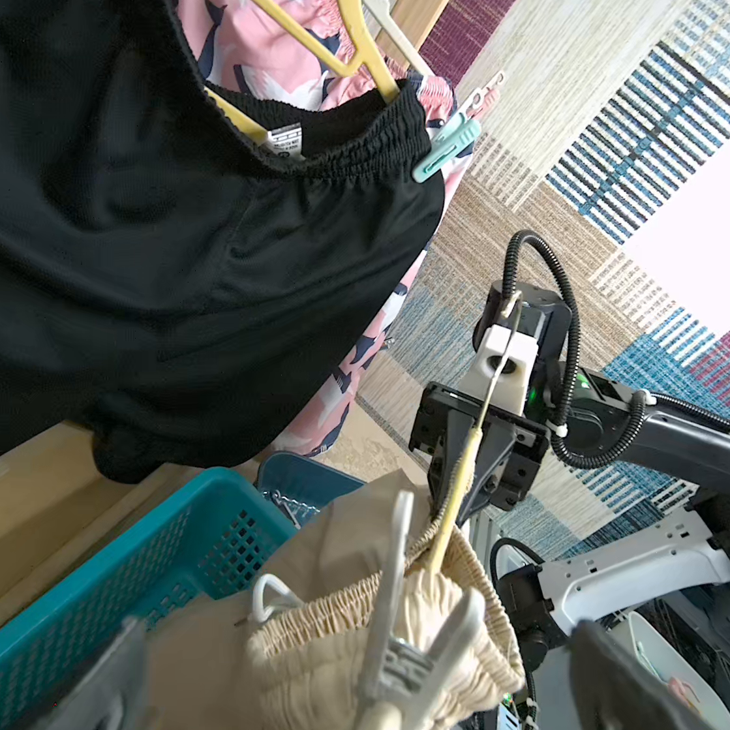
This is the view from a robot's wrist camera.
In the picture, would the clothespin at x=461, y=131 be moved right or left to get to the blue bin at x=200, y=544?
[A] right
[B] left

B

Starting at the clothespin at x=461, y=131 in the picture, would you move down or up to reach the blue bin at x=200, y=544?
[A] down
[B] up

A

